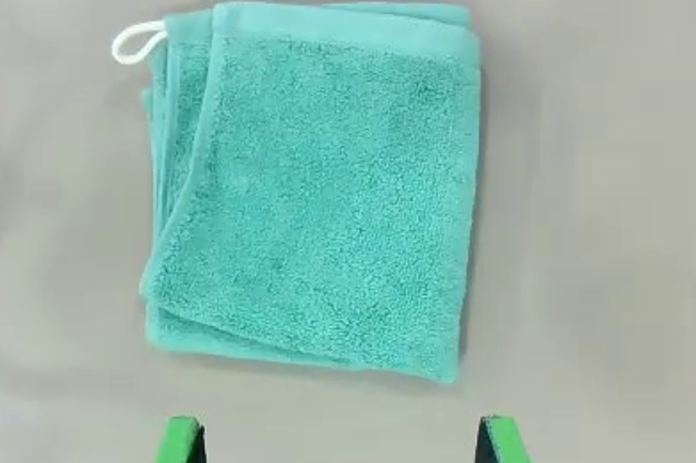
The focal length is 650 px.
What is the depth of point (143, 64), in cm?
36.0
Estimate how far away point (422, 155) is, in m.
0.319
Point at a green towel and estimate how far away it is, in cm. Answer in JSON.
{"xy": [315, 129], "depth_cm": 33.1}
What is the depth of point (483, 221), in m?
0.323
